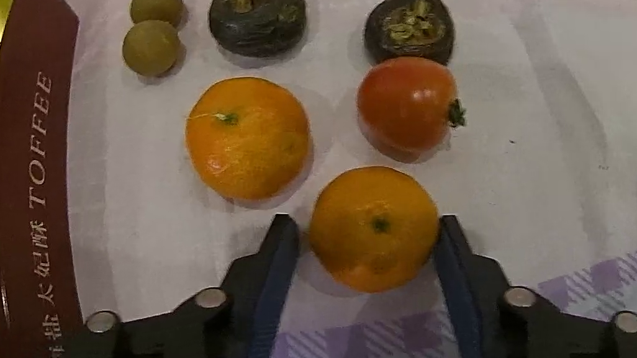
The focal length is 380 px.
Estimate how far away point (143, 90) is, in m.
0.143
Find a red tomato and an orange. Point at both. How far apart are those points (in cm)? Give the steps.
Red tomato: pixel (408, 98), depth ≈ 11.7 cm
Orange: pixel (374, 224), depth ≈ 10.2 cm
Difference across the image ≈ 3.7 cm
Depth difference = 11.7 - 10.2 = 1.5 cm
Total distance = sqrt(difference across the image^2 + depth difference^2) = sqrt(3.7^2 + 1.5^2) = 4.0 cm
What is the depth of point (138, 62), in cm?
13.1
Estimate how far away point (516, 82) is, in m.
0.150
